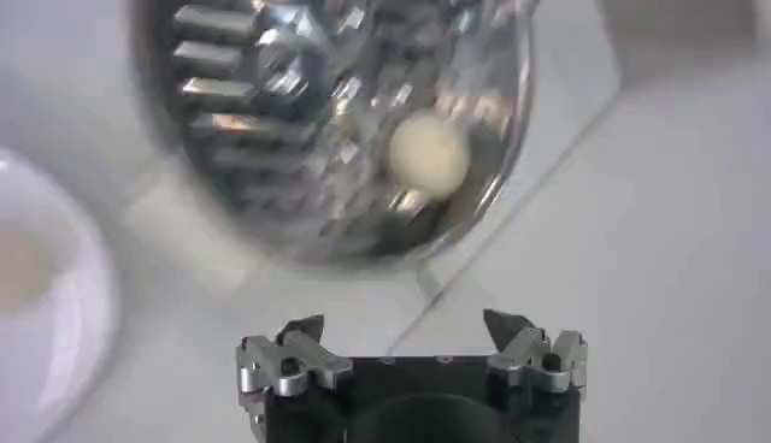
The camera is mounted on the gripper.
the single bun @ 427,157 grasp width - 73 mm
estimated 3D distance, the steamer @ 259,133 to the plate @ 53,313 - 265 mm
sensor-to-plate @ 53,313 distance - 356 mm
